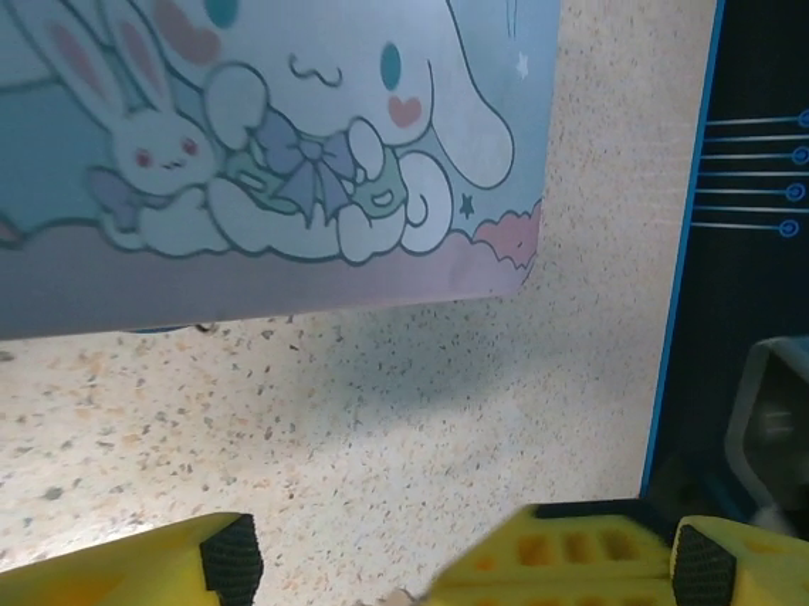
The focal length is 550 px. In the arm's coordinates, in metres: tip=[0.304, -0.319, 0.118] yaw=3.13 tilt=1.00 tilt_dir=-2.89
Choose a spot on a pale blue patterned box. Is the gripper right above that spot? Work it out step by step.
Pale blue patterned box: at (284, 142)
Where the gripper would land: (144, 412)
Error right in the image: about -0.007 m, after correcting for the viewing angle (in raw pixels, the point is right of the landing spot)
Error up in the image: about 0.066 m
Image right, in the arm's axes = (cos(yaw), sin(yaw)) = (cos(3.13), sin(3.13)) = (-1.000, 0.012)
Image up, in the arm's axes = (-sin(yaw), cos(yaw)) = (-0.012, -1.000)
Move = error right * image right + error up * image up = -0.007 * (-1.000, 0.012) + 0.066 * (-0.012, -1.000) = (0.006, -0.066) m
Goal = tip + move = (0.304, -0.319) + (0.006, -0.066) = (0.310, -0.385) m
Length of the move = sqrt(0.006^2 + (-0.066)^2) = 0.066 m
Lined up (within 0.02 m)? 0.066 >= 0.02, so no
